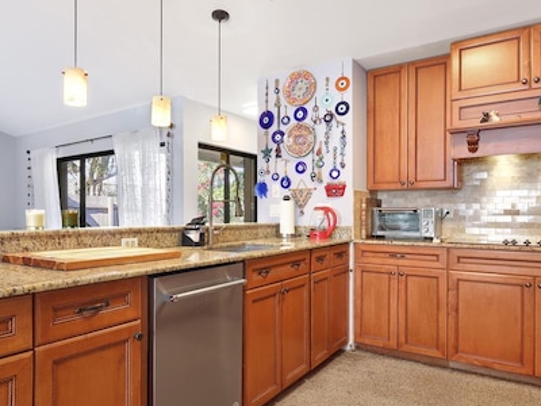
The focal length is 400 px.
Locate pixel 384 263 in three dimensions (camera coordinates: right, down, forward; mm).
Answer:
(838, 466, 3203)

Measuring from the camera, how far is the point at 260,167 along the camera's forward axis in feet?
12.4

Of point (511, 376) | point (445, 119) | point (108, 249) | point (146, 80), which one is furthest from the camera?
point (146, 80)

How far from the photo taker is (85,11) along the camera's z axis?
3182 mm

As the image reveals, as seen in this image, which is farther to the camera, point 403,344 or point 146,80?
point 146,80

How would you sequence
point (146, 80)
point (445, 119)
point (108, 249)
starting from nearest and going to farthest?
point (108, 249) < point (445, 119) < point (146, 80)

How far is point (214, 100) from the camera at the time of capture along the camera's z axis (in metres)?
4.63

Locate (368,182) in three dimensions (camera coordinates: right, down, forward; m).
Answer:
(0.80, -0.16, 3.62)

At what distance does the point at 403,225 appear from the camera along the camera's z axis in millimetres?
3386

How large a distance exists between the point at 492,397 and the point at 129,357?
2.25m

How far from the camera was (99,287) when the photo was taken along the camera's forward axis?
1227mm

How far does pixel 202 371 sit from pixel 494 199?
108 inches

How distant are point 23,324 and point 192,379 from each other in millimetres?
796

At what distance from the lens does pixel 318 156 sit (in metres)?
3.54

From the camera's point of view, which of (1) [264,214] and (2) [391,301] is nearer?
(2) [391,301]

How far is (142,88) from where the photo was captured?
4.36 meters

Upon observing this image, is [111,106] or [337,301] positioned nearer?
[337,301]

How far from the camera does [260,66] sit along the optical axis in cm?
369

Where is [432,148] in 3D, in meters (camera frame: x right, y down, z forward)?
(1.21, -0.40, 3.39)

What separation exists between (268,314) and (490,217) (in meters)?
2.16

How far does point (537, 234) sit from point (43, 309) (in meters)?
3.39

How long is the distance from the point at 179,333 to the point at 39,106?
4.62 metres

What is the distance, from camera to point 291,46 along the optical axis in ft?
11.1
